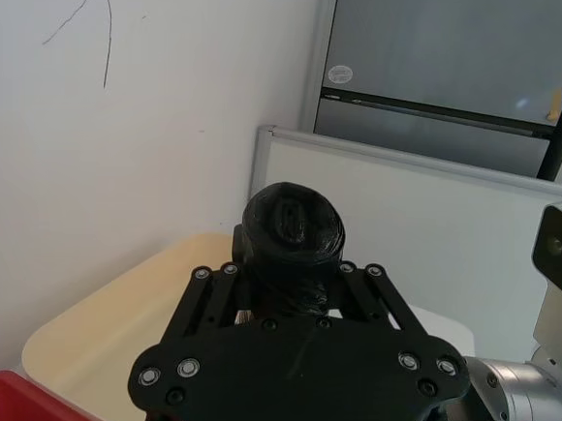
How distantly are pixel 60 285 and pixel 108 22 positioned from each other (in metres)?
0.311

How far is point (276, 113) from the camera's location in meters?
0.869

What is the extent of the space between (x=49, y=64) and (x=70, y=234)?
7.73 inches

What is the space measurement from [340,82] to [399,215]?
451mm

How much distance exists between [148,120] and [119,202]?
0.116 metres

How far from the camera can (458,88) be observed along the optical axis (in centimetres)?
97.7

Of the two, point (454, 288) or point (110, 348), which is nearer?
point (110, 348)

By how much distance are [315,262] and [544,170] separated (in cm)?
106.8

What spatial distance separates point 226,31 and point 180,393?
0.578 metres

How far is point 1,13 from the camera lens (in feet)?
0.994

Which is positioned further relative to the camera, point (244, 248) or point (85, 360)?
point (85, 360)

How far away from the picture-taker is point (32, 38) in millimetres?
330

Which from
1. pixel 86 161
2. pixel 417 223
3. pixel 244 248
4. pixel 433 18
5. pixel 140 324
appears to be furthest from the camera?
pixel 433 18

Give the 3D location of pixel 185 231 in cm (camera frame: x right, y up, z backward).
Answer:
(-17.0, -3.8, -68.0)

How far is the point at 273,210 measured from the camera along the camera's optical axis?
0.162 meters

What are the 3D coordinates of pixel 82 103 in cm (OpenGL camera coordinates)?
(-21.0, 11.4, -40.1)

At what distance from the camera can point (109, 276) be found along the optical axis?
0.540m

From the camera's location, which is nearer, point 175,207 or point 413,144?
point 175,207

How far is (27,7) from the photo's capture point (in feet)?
1.042

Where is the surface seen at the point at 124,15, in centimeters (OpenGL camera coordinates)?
(-16.9, 21.1, -40.6)

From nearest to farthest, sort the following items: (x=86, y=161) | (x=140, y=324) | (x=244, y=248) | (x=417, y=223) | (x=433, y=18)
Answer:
(x=244, y=248)
(x=86, y=161)
(x=140, y=324)
(x=417, y=223)
(x=433, y=18)

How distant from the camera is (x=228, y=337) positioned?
0.389 feet

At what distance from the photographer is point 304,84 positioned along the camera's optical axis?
98.4 centimetres
